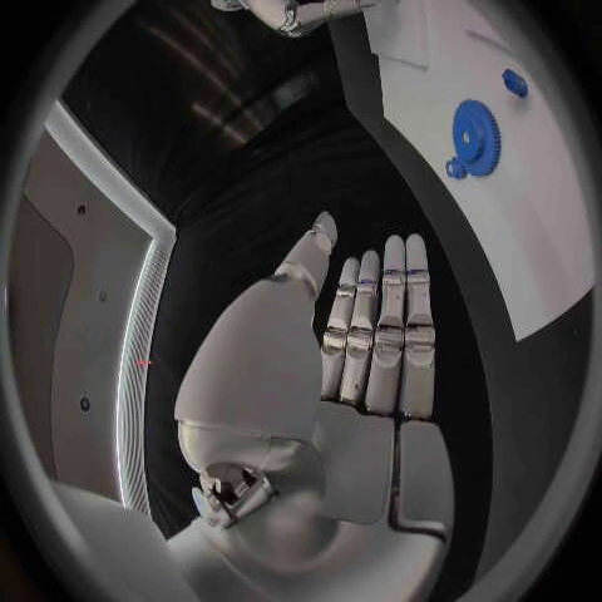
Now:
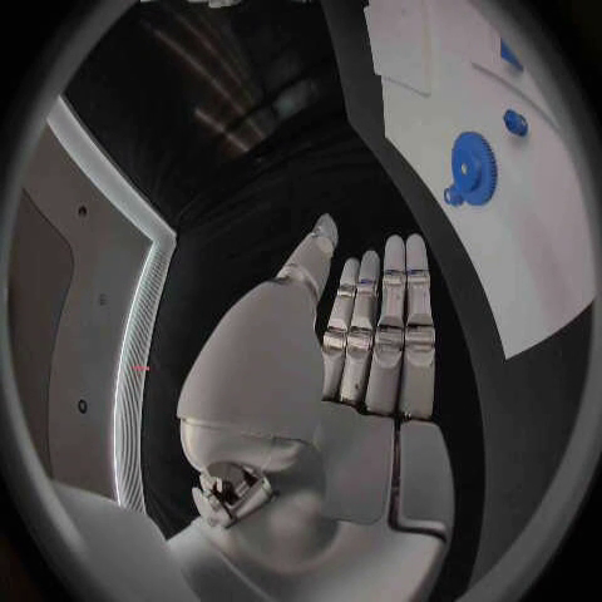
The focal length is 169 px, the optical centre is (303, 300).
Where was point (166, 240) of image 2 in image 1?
[166, 235]
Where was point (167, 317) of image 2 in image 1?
[168, 313]
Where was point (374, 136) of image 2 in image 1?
[373, 119]
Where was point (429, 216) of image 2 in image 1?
[432, 196]
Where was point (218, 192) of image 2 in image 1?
[217, 185]
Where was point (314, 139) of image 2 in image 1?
[313, 129]
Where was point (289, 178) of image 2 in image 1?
[288, 169]
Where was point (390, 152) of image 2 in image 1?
[390, 133]
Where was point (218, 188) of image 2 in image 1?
[217, 182]
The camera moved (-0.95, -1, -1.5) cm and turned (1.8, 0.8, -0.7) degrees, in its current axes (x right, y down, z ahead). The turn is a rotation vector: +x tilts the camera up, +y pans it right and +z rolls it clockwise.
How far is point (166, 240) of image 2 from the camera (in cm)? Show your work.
Match in image 1: (166, 235)
Lens distortion: too large to triangulate
Depth by eye ≈ 142.0 cm
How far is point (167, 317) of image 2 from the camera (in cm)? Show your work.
Match in image 1: (168, 313)
Lens distortion: too large to triangulate
Depth by eye ≈ 121.8 cm
